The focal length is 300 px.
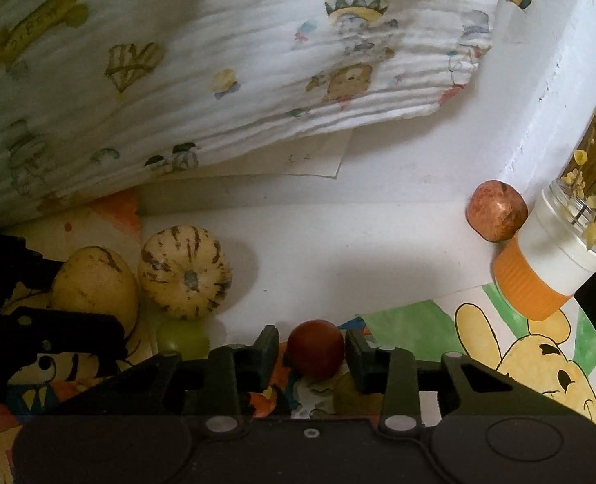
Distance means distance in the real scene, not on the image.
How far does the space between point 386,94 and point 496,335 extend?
0.199 metres

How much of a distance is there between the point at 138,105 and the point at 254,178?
4.40 inches

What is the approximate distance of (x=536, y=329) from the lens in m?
0.205

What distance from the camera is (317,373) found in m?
0.139

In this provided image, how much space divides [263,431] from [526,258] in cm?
24.4

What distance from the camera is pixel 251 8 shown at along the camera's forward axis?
0.129 m

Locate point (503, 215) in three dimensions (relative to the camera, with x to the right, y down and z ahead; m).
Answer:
(0.201, -0.029, 0.251)

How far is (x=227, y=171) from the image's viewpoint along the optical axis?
0.223 meters

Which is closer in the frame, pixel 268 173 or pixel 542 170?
pixel 268 173

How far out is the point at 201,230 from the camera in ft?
0.524

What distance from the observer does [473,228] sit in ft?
0.952

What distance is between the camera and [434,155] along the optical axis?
0.268 metres

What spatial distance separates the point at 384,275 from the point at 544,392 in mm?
171

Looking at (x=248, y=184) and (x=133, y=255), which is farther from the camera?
(x=248, y=184)

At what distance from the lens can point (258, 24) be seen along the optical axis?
13.5cm

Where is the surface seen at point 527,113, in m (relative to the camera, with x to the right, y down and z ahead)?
(0.256, -0.152, 0.251)

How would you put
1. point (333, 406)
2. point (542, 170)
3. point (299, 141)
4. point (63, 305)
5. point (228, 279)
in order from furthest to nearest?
point (542, 170) → point (299, 141) → point (228, 279) → point (333, 406) → point (63, 305)

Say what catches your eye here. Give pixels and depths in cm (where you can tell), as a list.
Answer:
- hanging printed white cloth (226, 71): 15.1 cm
- small dark red round fruit (316, 347): 13.6 cm
- reddish apple-like fruit (497, 216): 25.6 cm
- dull yellow-green fruit (351, 393)
- small green round fruit (184, 338): 14.3 cm
- colourful cartoon-printed mat (525, 349): 19.0 cm
